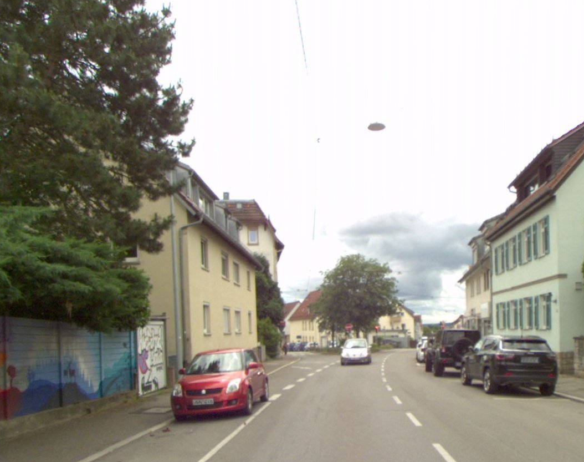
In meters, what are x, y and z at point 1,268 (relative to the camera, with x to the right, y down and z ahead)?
(-3.83, 0.56, 7.19)

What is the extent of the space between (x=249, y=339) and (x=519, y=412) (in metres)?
23.9

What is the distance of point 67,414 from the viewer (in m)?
10.5

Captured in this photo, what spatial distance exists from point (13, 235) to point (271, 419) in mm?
5931

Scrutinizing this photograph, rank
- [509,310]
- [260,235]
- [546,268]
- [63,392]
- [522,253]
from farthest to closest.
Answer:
[260,235]
[509,310]
[522,253]
[546,268]
[63,392]

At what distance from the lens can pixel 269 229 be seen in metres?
52.2

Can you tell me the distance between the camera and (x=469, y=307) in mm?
39200

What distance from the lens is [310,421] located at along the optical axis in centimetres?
982

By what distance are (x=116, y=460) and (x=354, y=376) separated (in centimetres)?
1428

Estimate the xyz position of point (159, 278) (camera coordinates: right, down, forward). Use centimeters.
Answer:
(-502, 196, 2018)

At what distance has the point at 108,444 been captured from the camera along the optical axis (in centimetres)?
864

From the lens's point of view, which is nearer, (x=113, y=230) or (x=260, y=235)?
(x=113, y=230)

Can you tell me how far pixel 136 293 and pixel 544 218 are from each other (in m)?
16.8

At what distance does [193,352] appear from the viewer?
1960cm

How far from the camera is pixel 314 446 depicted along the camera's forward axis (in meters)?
7.48

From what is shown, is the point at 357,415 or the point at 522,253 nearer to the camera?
the point at 357,415

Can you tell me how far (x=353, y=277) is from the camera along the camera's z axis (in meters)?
52.4

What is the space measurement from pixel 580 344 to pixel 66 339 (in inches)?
613

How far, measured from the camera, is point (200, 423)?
10.8 m

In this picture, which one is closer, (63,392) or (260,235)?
(63,392)

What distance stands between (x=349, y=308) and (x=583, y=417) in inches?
1674

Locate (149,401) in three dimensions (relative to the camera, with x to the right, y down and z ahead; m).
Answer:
(-4.17, 5.01, 14.59)

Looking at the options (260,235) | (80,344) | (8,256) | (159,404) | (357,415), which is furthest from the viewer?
(260,235)
